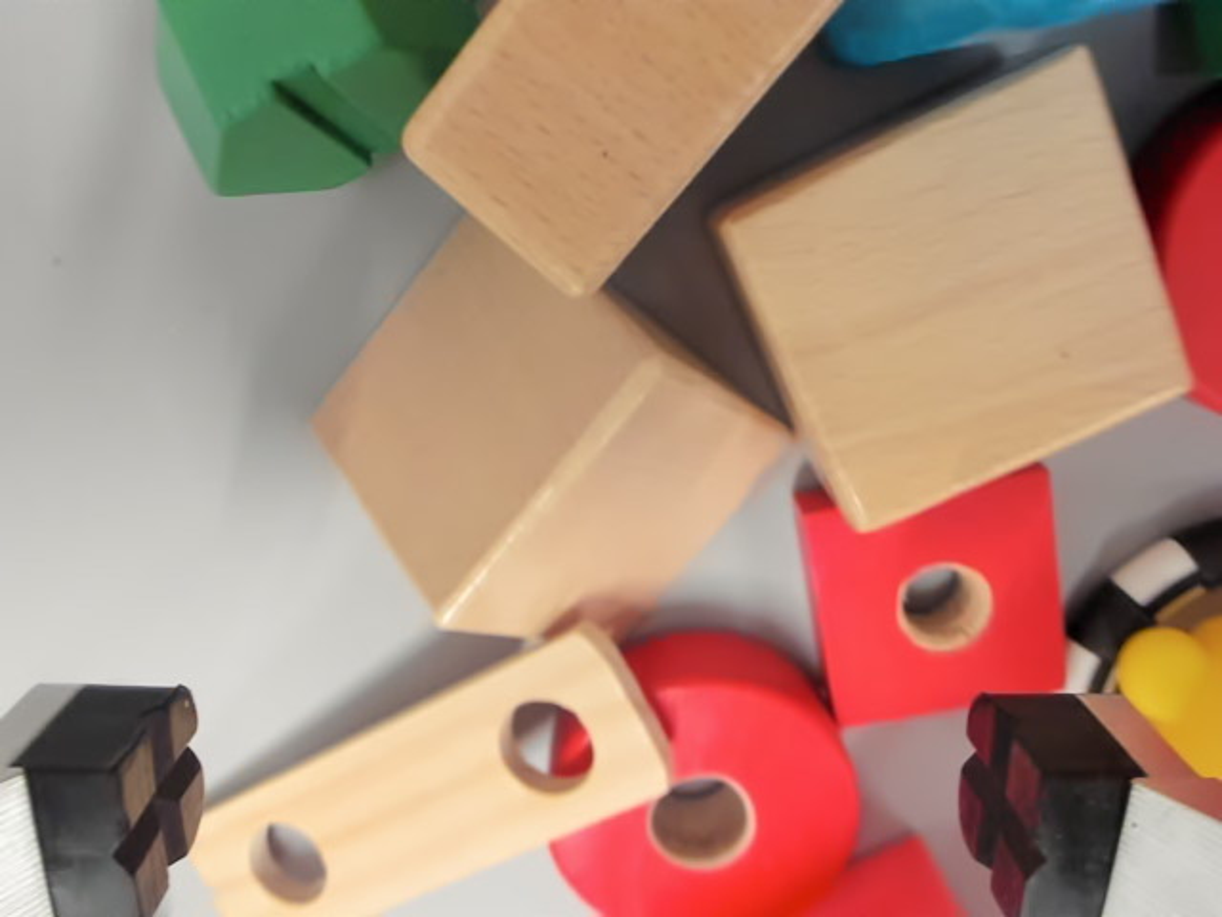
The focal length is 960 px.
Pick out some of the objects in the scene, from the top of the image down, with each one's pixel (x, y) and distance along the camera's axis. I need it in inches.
- green block: [266, 96], 3.8 in
- wooden block: [566, 128], 3.4 in
- wooden block: [967, 295], 4.6 in
- wooden block: [529, 453], 4.6 in
- black and white ring: [1165, 577], 5.6 in
- red square block: [940, 608], 5.9 in
- yellow rubber duck: [1171, 675], 5.4 in
- wooden block: [432, 795], 5.6 in
- red cylinder: [781, 824], 5.7 in

